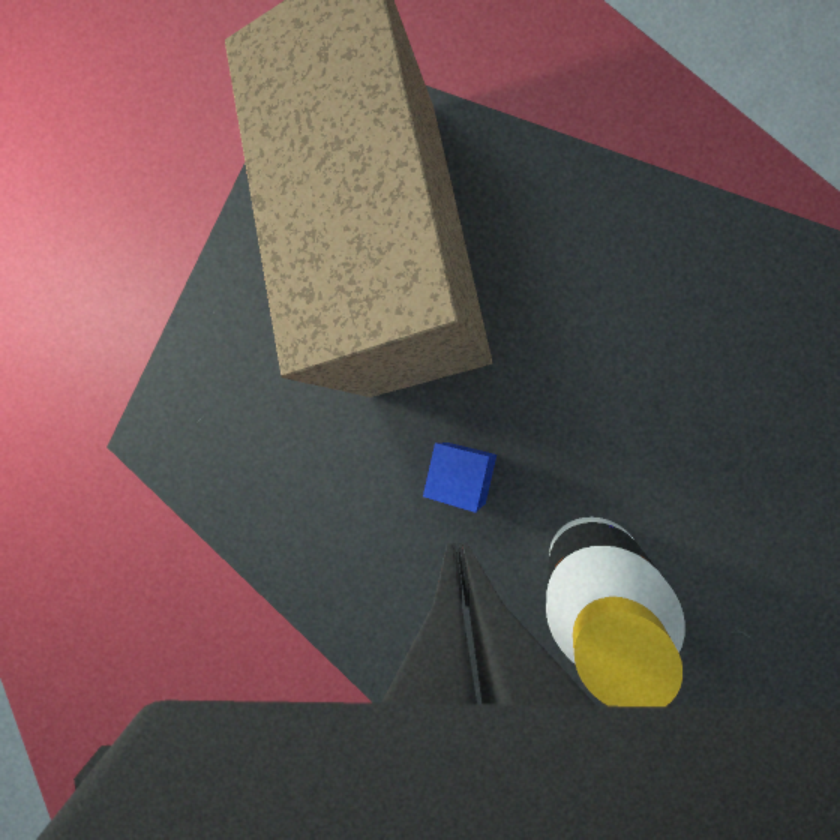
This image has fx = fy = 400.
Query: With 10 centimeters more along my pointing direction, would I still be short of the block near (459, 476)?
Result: No.
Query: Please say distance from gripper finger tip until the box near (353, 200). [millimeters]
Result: 153 millimeters.
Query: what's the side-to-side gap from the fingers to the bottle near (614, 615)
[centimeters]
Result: 4.8 centimeters right.
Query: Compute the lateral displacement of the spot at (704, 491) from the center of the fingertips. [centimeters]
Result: 13.4 centimeters right.
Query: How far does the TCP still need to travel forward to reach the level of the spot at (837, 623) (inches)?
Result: 1.7 inches.
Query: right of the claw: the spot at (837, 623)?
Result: Yes.
